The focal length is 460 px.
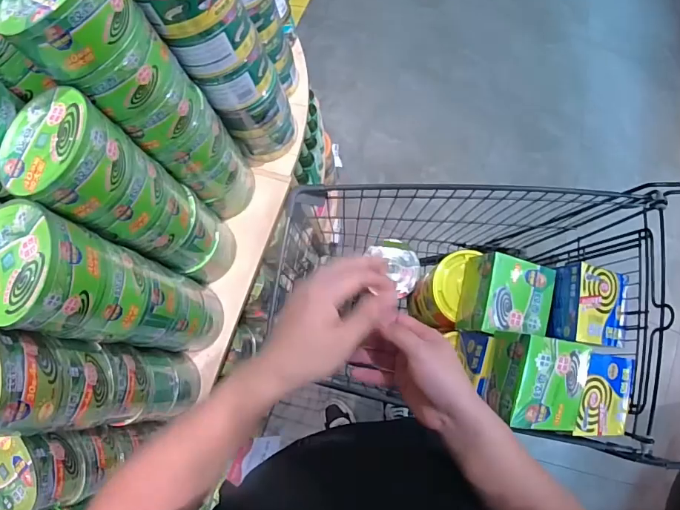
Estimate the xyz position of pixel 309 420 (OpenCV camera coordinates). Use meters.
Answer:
(-0.095, 0.546, 1.435)

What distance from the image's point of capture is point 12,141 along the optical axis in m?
0.409

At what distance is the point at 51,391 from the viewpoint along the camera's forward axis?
1.357 ft

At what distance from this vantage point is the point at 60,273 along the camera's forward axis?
38.2 centimetres

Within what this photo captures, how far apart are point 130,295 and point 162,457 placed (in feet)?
0.782

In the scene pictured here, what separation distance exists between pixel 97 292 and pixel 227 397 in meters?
0.207

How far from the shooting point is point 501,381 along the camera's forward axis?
627mm

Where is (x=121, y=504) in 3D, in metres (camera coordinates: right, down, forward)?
(-0.193, 0.225, 0.330)

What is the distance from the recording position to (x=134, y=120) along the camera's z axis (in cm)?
52.7

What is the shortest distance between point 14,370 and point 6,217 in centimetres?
16.3

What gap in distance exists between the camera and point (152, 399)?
0.644 metres

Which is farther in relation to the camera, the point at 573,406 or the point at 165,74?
the point at 573,406

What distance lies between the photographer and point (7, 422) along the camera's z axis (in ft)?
1.135

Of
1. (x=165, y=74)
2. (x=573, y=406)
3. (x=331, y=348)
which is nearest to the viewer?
(x=331, y=348)

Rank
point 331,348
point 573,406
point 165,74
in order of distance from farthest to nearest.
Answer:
point 573,406, point 165,74, point 331,348

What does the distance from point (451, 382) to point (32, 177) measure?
47.6 cm

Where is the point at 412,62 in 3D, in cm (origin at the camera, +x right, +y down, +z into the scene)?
(28.4, -72.5, 159.8)

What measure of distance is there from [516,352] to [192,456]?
1.492 ft

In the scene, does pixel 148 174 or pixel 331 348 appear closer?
pixel 331 348

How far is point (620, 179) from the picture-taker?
5.200ft

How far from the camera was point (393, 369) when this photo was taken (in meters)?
0.483

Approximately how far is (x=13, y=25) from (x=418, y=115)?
54.61 inches
